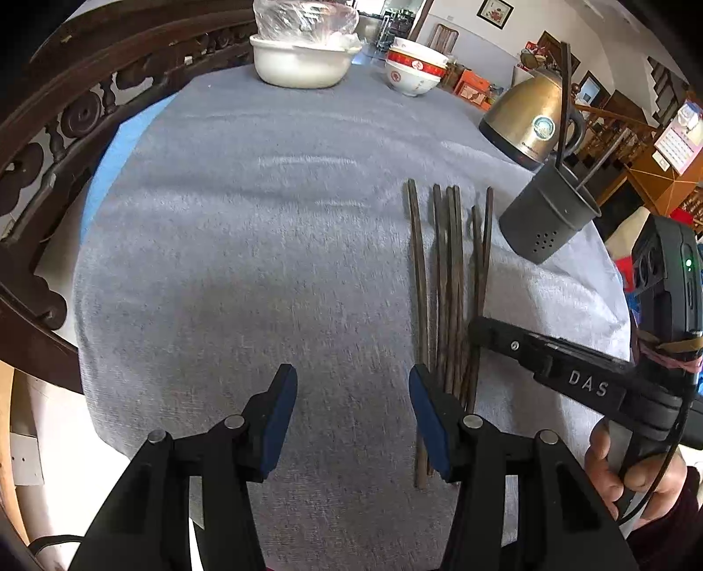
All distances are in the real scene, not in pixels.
The vector from the spot at pixel (x=353, y=284) to the spot at pixel (x=541, y=219) has a length of 195 mm.
The vector from the spot at pixel (x=301, y=164) to the spot at pixel (x=419, y=398) has a length of 213 mm.
The vector from the spot at pixel (x=357, y=395) to the spot at pixel (x=483, y=247) has a length of 175 mm.
